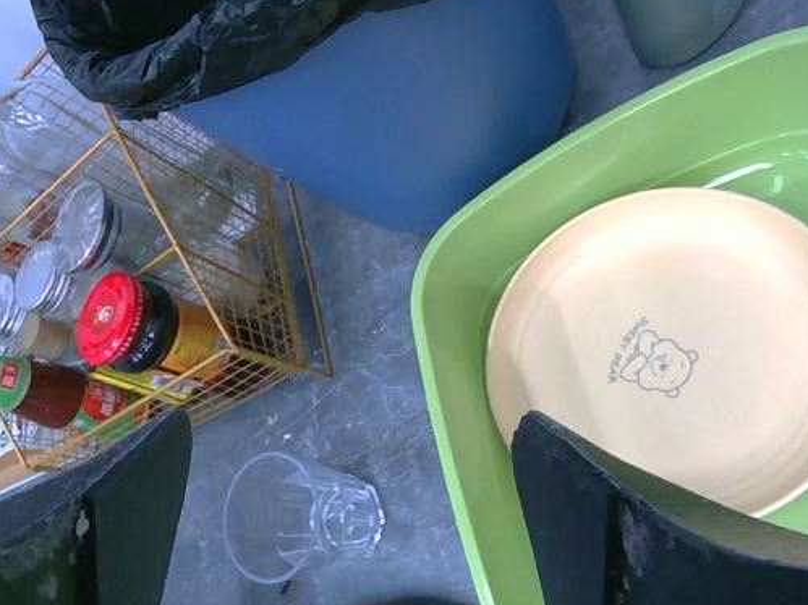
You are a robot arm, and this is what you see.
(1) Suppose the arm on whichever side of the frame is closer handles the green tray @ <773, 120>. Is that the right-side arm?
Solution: yes
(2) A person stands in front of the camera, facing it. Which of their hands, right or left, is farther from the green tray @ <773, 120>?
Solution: right
